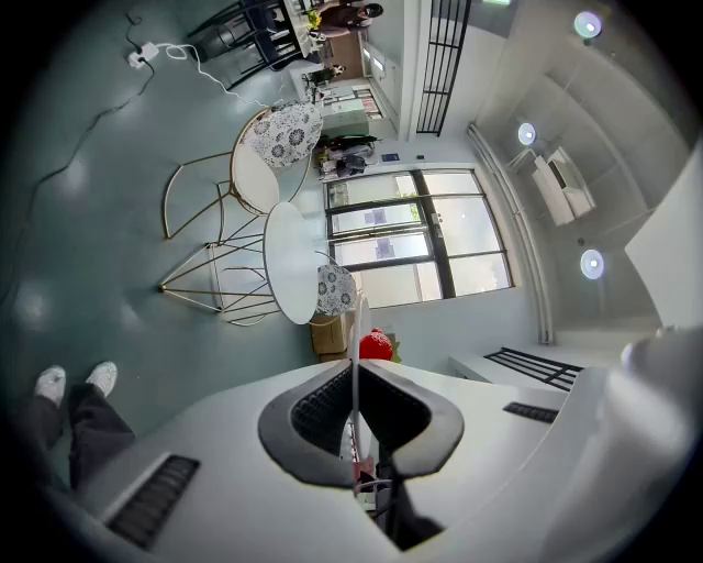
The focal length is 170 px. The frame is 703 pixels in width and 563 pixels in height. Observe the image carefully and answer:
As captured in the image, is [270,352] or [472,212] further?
[472,212]

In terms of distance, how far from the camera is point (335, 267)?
1283 mm

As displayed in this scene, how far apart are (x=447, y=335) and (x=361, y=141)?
4603mm

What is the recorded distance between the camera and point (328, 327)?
6.964 feet

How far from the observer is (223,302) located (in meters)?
0.88

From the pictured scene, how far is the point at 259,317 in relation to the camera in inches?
47.63

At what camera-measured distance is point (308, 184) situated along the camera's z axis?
2.86m

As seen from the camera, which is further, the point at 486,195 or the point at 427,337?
the point at 486,195

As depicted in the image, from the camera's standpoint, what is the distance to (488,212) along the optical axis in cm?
349.6

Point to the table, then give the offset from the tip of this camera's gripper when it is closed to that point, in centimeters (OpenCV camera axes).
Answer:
[288, 262], offset (-23.3, -11.4, 44.3)

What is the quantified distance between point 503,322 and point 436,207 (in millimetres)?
3093

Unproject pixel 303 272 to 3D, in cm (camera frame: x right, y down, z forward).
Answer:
(-21.0, -3.3, 69.1)

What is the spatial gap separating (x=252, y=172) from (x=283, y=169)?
1.78 m

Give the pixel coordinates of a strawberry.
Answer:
(377,345)

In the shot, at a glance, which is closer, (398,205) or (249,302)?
(249,302)

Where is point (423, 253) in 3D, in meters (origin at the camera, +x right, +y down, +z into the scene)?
(1.595, -0.597, 3.571)

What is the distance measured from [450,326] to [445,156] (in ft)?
14.05

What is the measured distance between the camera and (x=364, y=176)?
3941mm

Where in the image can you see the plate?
[356,364]

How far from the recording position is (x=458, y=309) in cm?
298.9
